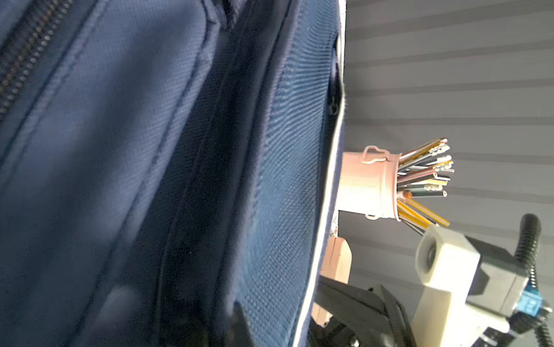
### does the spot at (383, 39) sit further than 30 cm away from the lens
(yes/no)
yes

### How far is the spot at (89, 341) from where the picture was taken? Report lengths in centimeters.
8.3 cm.

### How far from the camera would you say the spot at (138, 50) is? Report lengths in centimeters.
Approximately 7.3 cm.

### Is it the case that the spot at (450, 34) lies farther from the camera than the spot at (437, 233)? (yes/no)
yes

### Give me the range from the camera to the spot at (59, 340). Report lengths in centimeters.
I'd estimate 7.8 cm.

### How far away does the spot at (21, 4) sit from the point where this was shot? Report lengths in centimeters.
5.2 cm, roughly.

